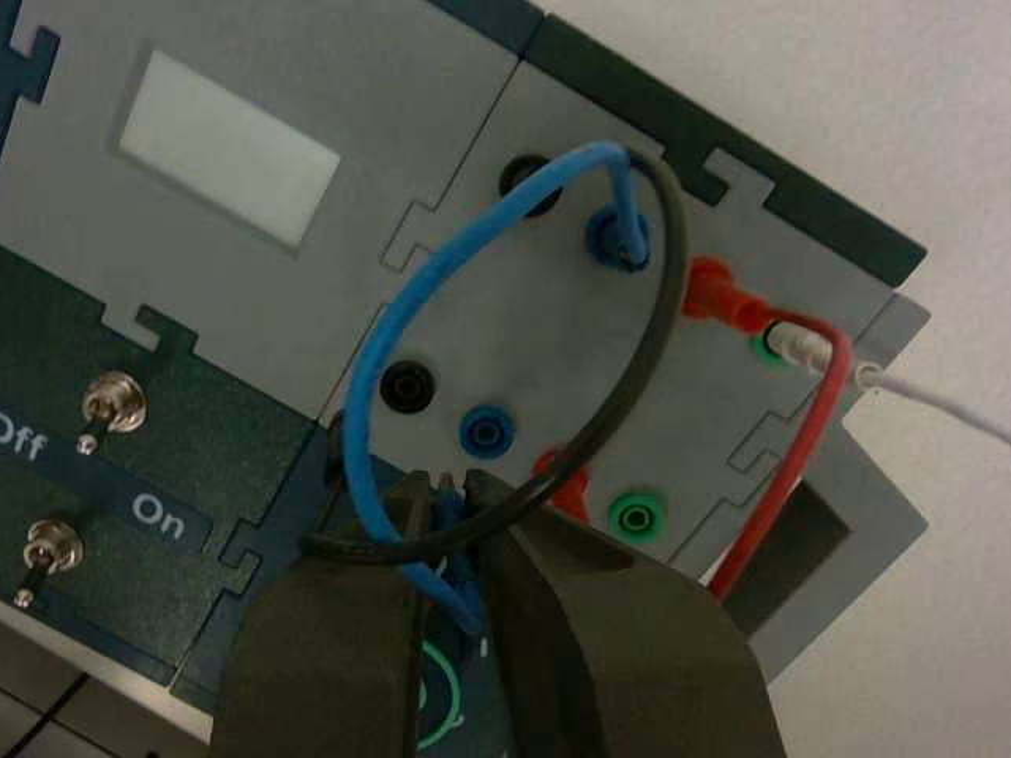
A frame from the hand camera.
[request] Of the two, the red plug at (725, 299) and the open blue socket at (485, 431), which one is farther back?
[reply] It would be the open blue socket.
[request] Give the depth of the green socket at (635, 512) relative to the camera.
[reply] About 17.5cm from the camera.
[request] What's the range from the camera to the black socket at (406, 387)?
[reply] 17.0cm.
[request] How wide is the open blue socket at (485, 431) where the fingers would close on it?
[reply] 1.4cm
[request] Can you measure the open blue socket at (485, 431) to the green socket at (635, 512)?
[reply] Roughly 4.5cm in a straight line.
